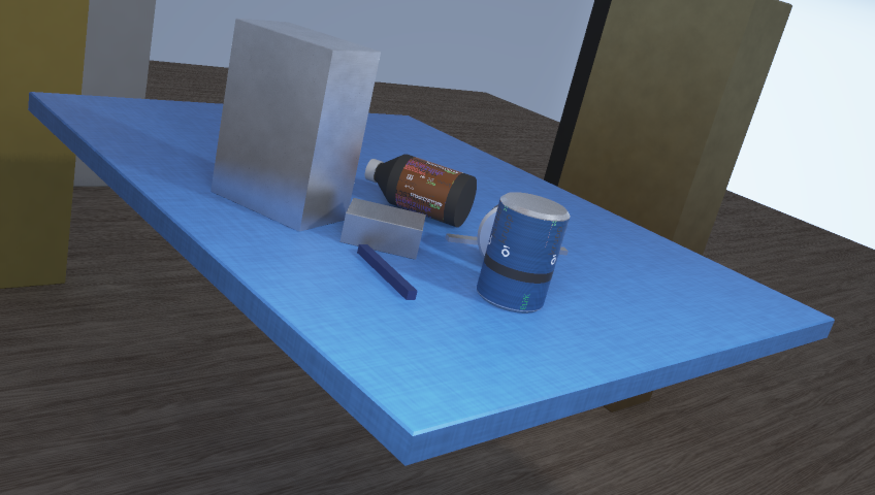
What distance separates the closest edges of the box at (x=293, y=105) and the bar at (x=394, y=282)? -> 2.8 in
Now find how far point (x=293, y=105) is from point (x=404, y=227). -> 7.1 in
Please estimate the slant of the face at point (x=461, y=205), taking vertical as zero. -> 1°
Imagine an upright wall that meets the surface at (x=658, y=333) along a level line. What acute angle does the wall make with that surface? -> 90°
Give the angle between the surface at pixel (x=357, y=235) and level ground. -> 90°
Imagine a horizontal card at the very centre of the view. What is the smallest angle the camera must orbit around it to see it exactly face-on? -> 71°
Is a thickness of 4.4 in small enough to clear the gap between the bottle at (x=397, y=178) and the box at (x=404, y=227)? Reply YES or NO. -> NO
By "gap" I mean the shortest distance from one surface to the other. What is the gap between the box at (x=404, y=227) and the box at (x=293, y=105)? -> 0.5 in
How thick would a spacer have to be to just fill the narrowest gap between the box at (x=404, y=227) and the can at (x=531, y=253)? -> 3.2 in
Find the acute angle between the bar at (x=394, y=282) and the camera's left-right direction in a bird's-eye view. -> 60°
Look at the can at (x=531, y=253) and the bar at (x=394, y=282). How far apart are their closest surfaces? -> 3.1 in
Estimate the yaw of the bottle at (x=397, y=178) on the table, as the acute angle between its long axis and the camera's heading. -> 71°
